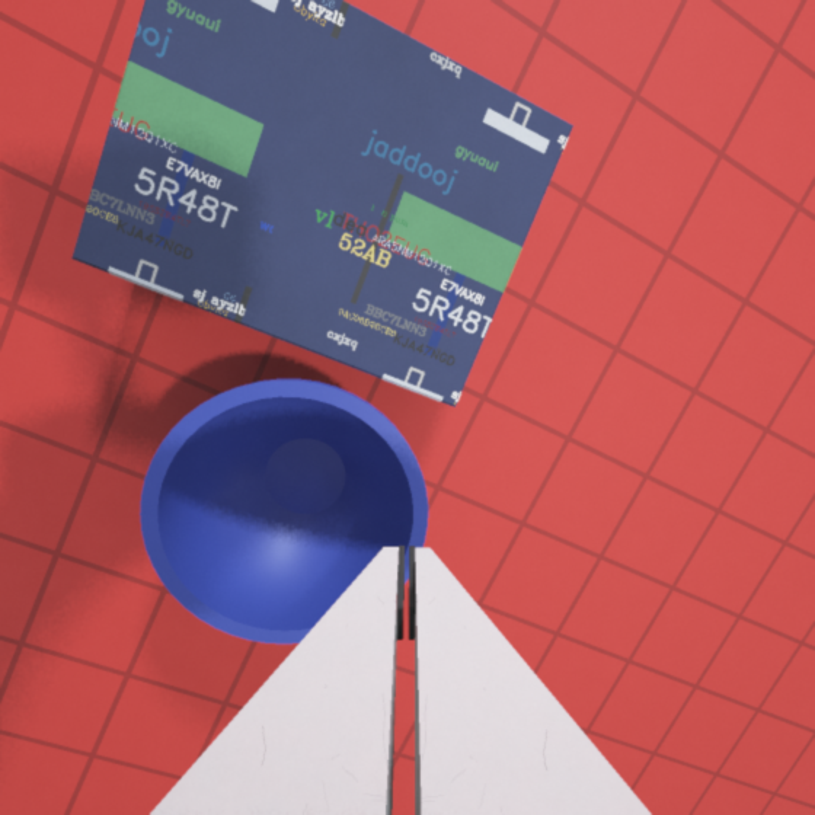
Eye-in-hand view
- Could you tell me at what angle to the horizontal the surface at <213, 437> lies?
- 67 deg
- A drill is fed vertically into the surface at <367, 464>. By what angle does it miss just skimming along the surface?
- 44 deg
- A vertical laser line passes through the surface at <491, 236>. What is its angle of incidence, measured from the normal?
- 0 deg
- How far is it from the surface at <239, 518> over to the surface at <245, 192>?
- 4 inches
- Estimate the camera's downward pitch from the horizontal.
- 78 deg
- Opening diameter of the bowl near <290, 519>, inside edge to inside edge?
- 3 inches
